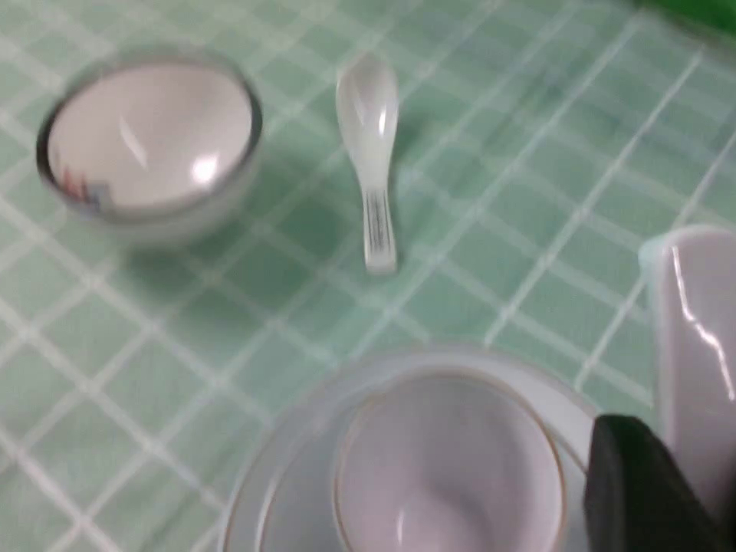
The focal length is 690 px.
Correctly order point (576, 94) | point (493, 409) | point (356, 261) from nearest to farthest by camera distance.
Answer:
point (493, 409), point (356, 261), point (576, 94)

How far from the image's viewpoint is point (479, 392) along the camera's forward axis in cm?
23.3

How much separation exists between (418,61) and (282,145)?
0.393 ft

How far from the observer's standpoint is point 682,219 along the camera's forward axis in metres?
0.393

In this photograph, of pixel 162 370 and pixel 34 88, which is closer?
pixel 162 370

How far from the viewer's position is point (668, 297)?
101 mm

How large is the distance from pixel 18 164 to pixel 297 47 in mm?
197

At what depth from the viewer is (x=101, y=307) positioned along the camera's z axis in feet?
1.247

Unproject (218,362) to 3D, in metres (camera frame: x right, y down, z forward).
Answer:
(-0.075, 0.043, 0.355)

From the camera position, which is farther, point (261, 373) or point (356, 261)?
point (356, 261)

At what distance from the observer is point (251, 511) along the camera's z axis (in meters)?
0.299

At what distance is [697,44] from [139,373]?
427 millimetres

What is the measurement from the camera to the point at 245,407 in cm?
33.8

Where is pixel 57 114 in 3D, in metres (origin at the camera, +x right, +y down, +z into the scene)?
(-0.163, -0.085, 0.387)

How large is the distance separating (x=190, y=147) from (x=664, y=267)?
35.2 centimetres

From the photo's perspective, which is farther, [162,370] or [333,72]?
[333,72]

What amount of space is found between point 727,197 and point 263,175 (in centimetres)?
27.9

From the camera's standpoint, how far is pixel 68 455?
1.082 feet

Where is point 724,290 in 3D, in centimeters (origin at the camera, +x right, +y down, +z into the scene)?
(5.3, 0.2, 10.1)

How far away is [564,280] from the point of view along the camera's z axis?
372 millimetres

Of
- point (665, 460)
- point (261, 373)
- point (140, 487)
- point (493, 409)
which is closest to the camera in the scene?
point (665, 460)

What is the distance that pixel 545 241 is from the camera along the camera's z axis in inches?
15.29

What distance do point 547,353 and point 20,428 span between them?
0.837ft
